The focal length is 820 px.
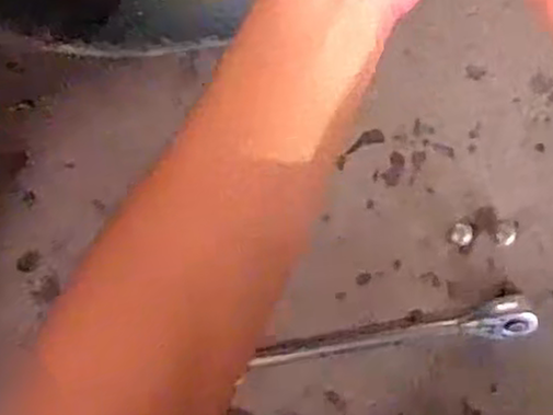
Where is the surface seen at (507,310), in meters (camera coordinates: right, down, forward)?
(0.204, 0.091, 0.704)

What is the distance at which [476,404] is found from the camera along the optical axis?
726mm

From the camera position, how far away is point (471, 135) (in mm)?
740

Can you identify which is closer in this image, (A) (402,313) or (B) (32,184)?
(A) (402,313)

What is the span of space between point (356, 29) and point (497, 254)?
421 millimetres

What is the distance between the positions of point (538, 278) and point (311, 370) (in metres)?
0.22

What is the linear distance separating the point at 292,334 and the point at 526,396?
21.9 centimetres

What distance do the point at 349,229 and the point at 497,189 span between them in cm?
14.1

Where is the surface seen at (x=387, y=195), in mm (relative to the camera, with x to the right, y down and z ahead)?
(103, -11, 752)

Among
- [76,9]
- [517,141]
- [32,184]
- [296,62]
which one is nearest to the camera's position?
[296,62]

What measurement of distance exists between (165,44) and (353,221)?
26.7 centimetres

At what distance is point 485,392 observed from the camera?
0.73 metres

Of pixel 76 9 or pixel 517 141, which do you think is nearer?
pixel 76 9

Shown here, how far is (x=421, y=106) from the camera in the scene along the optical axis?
74.5 cm

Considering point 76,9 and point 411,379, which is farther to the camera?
point 411,379

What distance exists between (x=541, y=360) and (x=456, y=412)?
0.09 meters

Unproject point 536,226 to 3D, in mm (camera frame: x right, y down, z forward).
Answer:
(238, 17, 728)

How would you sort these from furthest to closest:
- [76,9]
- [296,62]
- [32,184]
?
[32,184] > [76,9] > [296,62]

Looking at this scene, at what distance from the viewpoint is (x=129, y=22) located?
0.54m

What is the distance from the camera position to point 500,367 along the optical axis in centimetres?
72.6

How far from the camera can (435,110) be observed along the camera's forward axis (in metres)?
0.74

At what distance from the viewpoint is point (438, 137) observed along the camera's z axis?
74.3 cm

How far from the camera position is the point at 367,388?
744 millimetres
